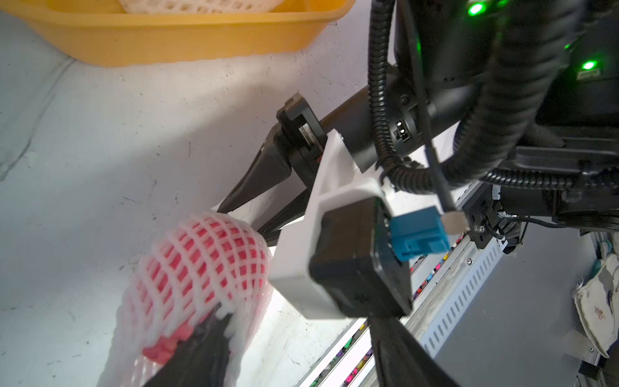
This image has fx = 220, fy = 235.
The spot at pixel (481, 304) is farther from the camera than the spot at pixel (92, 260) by 190 mm.
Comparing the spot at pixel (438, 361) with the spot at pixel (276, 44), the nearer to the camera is the spot at pixel (276, 44).
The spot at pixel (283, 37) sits 181 mm from the camera.
